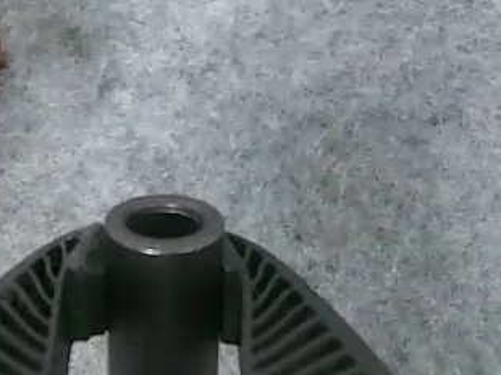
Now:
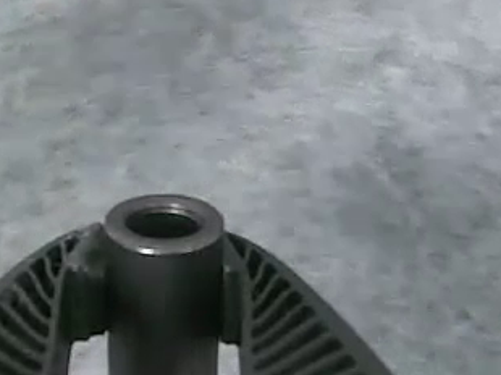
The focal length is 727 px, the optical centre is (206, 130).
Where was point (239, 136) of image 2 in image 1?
[5, 211]
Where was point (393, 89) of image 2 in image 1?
[127, 112]
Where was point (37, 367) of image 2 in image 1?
on the gripper
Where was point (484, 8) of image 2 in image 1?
[178, 10]
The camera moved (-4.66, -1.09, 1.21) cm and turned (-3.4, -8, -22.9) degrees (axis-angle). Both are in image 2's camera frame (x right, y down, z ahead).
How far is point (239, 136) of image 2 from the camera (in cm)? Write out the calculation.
In image 1: (5, 211)
Lens distortion: small
Without the rotation = (5, 211) rotated by (3.4, 8, 22.9) degrees = (102, 105)
Shift in x = 102 − 239 = -137 px
Pixels from centre = 102 − 206 = -104 px
Depth = (focal length × move right − pixels from centre × move ahead) / shift = (727 × (-4.66) − (-104) × 1.21) / (-137) = (-3387.82 − (-125.84)) / (-137) = -3261.98 / (-137) = 23.8 cm
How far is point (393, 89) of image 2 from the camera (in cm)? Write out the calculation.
In image 1: (127, 112)
Lens distortion: small
Without the rotation = (127, 112) rotated by (3.4, 8, 22.9) degrees = (248, 61)
Shift in x = 248 − 393 = -145 px
Pixels from centre = 248 − 206 = 42 px
Depth = (focal length × move right − pixels from centre × move ahead) / shift = (727 × (-4.66) − 42 × 1.21) / (-145) = (-3387.82 − 50.82) / (-145) = -3438.64 / (-145) = 23.7 cm
